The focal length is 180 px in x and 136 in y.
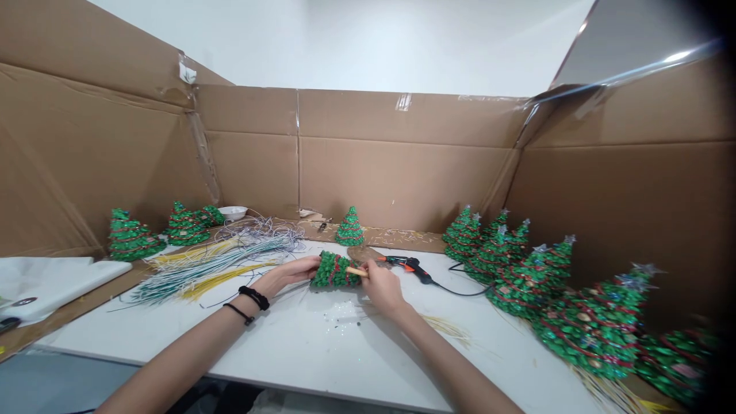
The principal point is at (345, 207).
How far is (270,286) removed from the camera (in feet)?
1.14

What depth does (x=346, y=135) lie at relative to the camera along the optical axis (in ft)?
2.05

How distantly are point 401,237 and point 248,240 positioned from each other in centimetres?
54.2

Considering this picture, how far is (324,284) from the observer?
0.39 meters

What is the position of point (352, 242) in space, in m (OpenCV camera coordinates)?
(0.025, 0.156, 0.610)

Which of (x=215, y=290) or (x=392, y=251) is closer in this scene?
(x=215, y=290)

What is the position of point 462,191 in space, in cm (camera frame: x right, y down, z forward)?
(44.1, -7.8, 68.6)

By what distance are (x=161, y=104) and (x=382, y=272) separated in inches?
31.41

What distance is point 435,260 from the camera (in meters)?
0.57

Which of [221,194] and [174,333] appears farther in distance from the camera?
[221,194]

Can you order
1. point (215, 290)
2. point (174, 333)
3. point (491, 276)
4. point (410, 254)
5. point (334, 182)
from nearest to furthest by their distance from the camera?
point (174, 333) < point (215, 290) < point (491, 276) < point (410, 254) < point (334, 182)

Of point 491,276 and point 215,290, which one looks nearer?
point 215,290

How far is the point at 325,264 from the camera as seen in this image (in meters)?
0.38

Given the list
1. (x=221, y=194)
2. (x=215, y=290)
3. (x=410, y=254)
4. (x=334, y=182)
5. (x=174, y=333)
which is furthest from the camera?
(x=221, y=194)

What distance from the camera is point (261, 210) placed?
810 mm

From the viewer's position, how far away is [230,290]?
402mm

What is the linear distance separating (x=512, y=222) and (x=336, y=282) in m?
0.74

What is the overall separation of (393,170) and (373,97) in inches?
11.86

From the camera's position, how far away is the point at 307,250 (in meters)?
0.58

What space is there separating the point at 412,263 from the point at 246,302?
41.1cm

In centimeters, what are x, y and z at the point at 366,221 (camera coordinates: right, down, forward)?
(8.9, 7.9, 77.9)

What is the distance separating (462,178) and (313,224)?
618mm

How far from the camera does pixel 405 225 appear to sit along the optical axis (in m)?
0.78
